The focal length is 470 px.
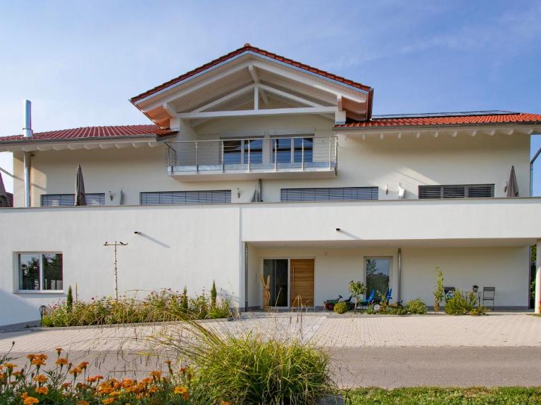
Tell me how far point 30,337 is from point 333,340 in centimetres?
750

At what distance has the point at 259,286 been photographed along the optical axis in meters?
16.8

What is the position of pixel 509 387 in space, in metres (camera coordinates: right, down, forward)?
(3.01, 2.34, 5.98)

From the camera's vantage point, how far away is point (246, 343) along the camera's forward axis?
4518mm

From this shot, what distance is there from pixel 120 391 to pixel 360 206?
11.6 m

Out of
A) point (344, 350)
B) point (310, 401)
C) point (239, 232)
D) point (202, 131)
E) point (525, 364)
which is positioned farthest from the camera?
point (202, 131)

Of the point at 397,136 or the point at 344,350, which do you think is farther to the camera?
the point at 397,136

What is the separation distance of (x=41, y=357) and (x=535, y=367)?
281 inches

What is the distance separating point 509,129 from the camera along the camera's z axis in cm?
1573

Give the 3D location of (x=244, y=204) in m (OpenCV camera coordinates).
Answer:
(-0.81, 0.08, 14.65)

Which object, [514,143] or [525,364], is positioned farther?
[514,143]

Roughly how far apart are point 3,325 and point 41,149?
6.34 meters

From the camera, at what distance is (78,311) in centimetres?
1334

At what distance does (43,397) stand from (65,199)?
15.6 meters

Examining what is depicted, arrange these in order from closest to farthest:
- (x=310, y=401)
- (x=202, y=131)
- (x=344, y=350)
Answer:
(x=310, y=401) → (x=344, y=350) → (x=202, y=131)

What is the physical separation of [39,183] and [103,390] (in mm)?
16561

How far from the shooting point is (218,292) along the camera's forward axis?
14.4 metres

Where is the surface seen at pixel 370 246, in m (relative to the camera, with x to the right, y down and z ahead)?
(3.48, 1.54, 16.47)

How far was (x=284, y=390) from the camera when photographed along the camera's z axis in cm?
420

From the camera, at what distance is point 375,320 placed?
43.8ft

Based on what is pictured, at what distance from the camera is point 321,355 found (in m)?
4.79

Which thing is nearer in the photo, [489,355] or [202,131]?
[489,355]

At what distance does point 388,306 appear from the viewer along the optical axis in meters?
14.9
